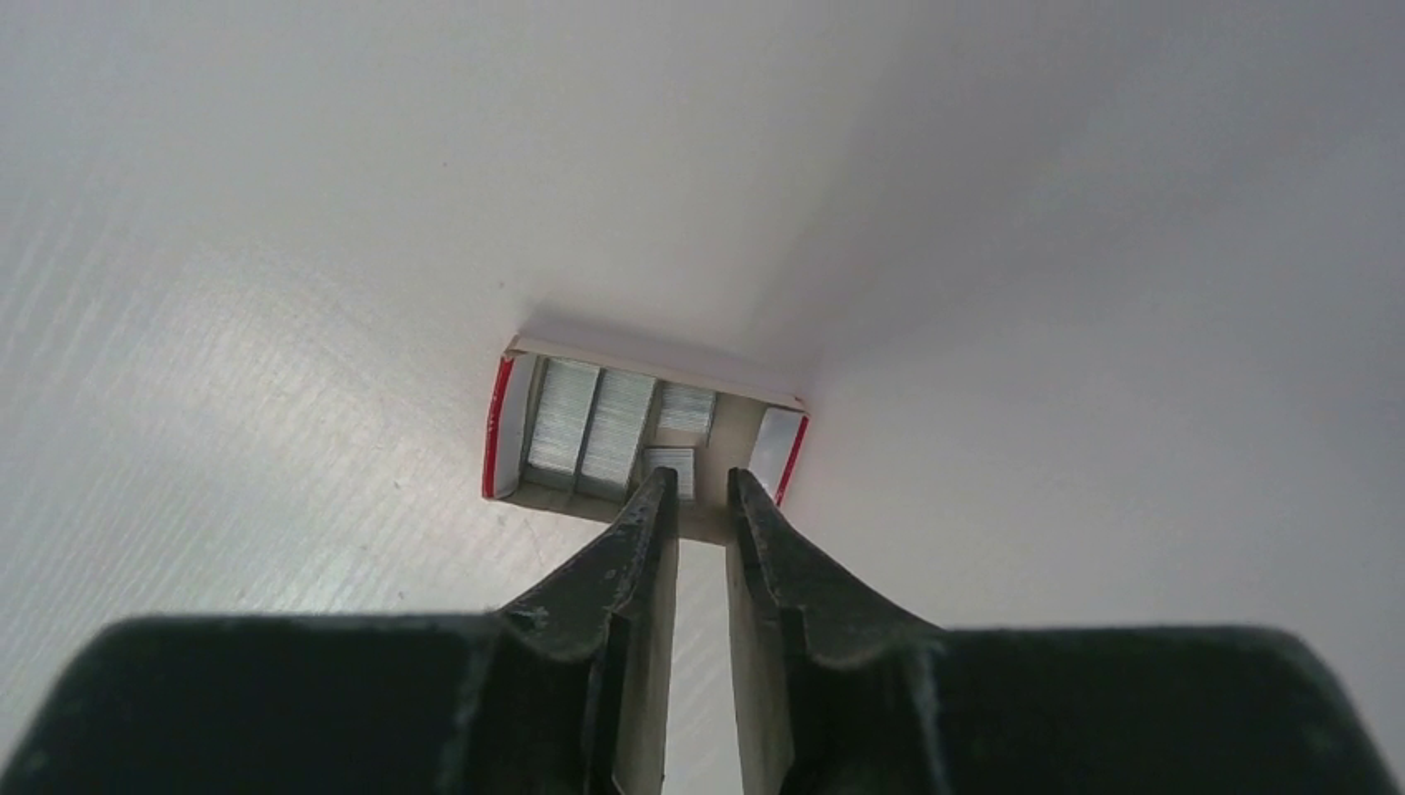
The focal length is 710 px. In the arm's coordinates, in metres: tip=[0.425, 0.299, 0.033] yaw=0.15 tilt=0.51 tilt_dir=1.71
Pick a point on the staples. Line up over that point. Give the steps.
Staples: at (618, 428)
Going straight down, the gripper lands at: (699, 439)
Error right in the image ≈ -0.019 m
Error up in the image ≈ 0.003 m
Image right, in the arm's axes = (cos(yaw), sin(yaw)) = (cos(0.15), sin(0.15)) = (0.989, 0.149)
Image up, in the arm's axes = (-sin(yaw), cos(yaw)) = (-0.149, 0.989)
Move = error right × image right + error up × image up = -0.019 × (0.989, 0.149) + 0.003 × (-0.149, 0.989) = (-0.019, 0.000) m
Target = tip + move = (0.425, 0.299) + (-0.019, 0.000) = (0.406, 0.299) m
Distance to move = √((-0.019)² + 0.000²) = 0.019 m
Already lined up (within 0.02 m)? 0.019 < 0.02, so yes
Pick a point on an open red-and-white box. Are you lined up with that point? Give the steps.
Open red-and-white box: at (663, 373)
Going straight down, the gripper lands at: (699, 439)
Error right in the image ≈ -0.009 m
Error up in the image ≈ 0.016 m
Image right, in the arm's axes = (cos(yaw), sin(yaw)) = (cos(0.15), sin(0.15)) = (0.989, 0.149)
Image up, in the arm's axes = (-sin(yaw), cos(yaw)) = (-0.149, 0.989)
Move = error right × image right + error up × image up = -0.009 × (0.989, 0.149) + 0.016 × (-0.149, 0.989) = (-0.011, 0.014) m
Target = tip + move = (0.425, 0.299) + (-0.011, 0.014) = (0.414, 0.313) m
Distance to move = √((-0.011)² + 0.014²) = 0.018 m
Lined up (within 0.02 m)? 0.018 < 0.02, so yes
